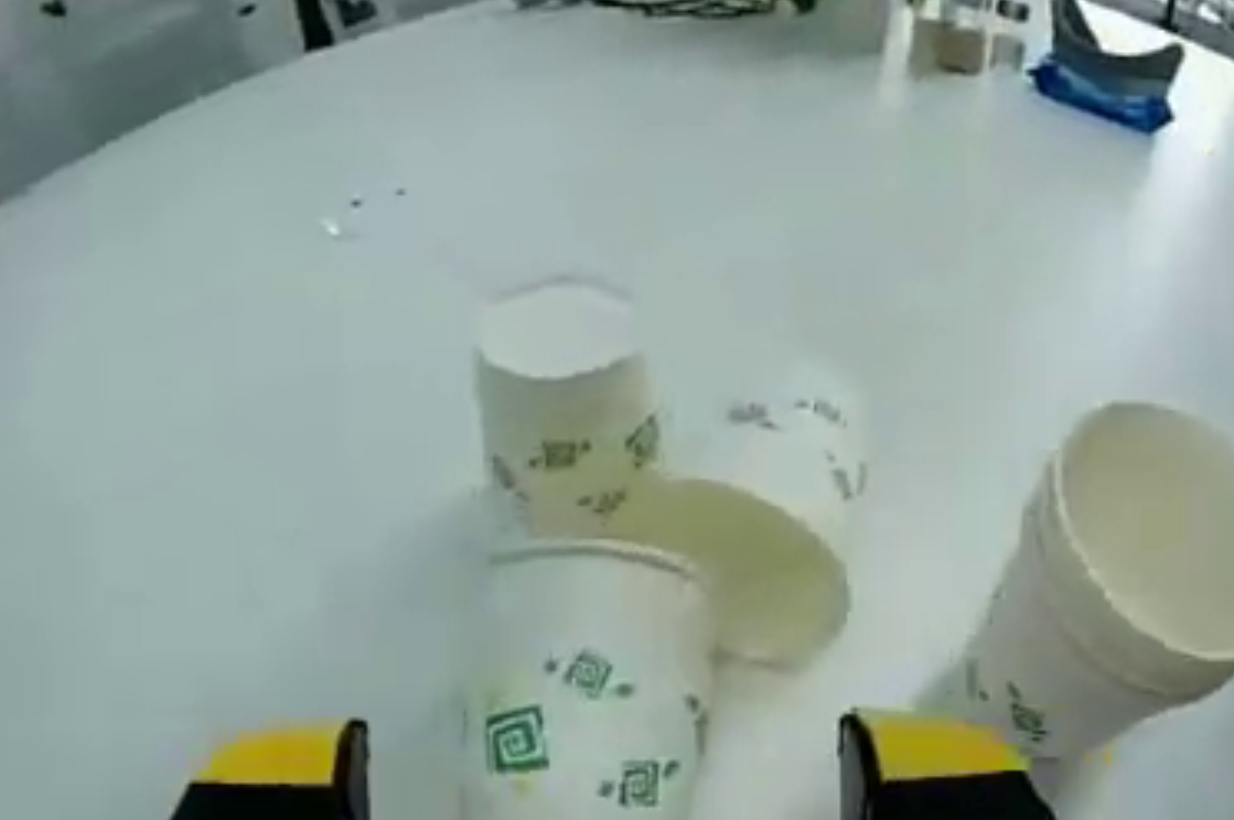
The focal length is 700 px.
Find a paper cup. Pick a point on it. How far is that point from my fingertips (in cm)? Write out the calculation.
Where the fingertips would meet: at (584, 670), depth ~ 12.4 cm
Paper cup: at (570, 431), depth ~ 20.3 cm
Forward = object depth - fingertip depth = 20.3 - 12.4 = 7.9 cm
Right of the fingertips ~ -0.6 cm
Down from the fingertips ~ -4.2 cm
Total distance = sqrt(forward**2 + right**2 + down**2) = sqrt(7.9**2 + (-0.6)**2 + (-4.2)**2) = 9.0 cm
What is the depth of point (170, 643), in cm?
22.3
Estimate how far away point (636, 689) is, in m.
0.149
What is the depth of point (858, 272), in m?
0.364
